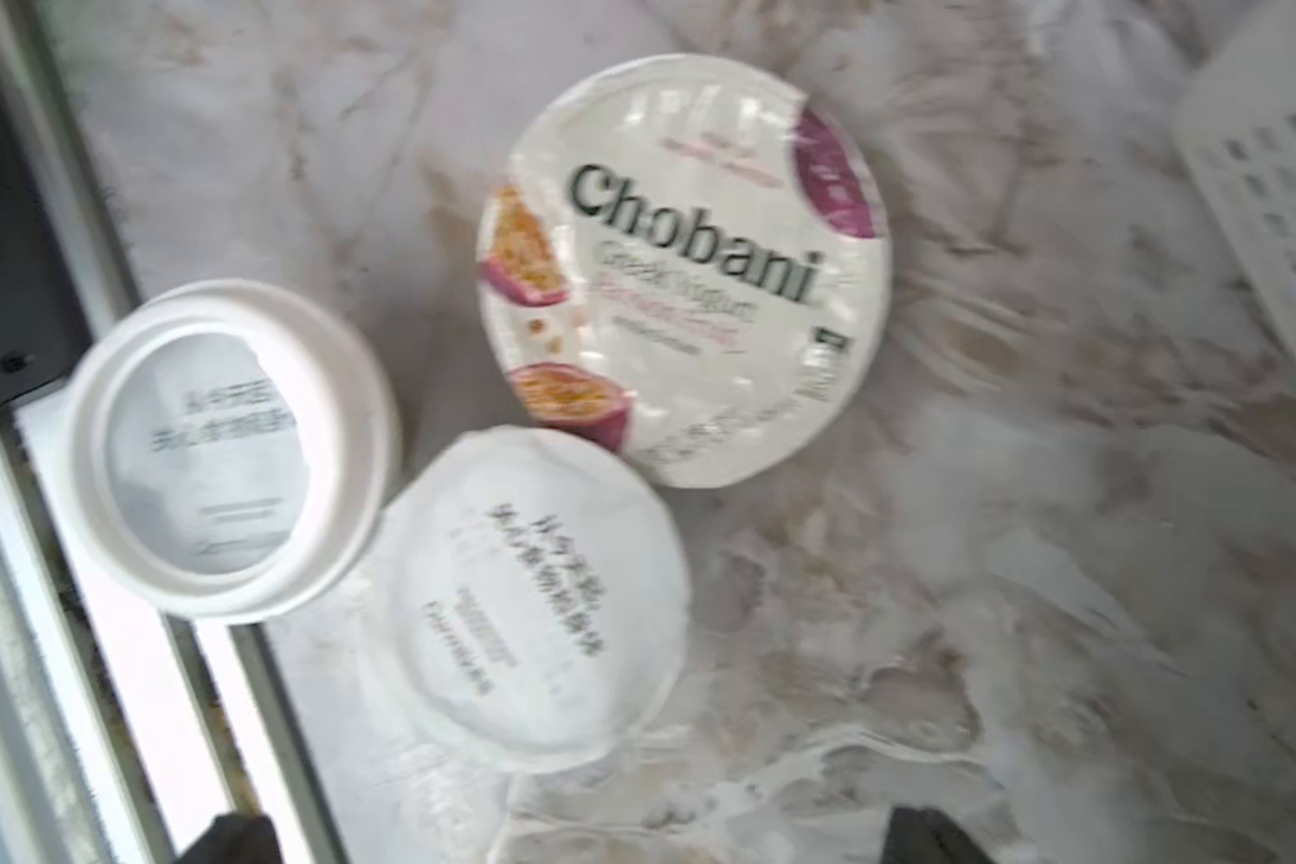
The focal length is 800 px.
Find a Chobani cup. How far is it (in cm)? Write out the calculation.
Position in the image: (685, 271)
Endpoints: (507, 171), (869, 360)
Apparent size = √((869 − 507)² + (360 − 171)²) = 408 px
Actual size ≈ 9.5 cm
Distance from the camera = focal length × actual size / apparent size = 800 × 9.5 / 408 = 18.6 cm
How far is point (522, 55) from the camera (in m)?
0.247
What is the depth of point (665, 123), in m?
0.190
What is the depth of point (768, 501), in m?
0.243
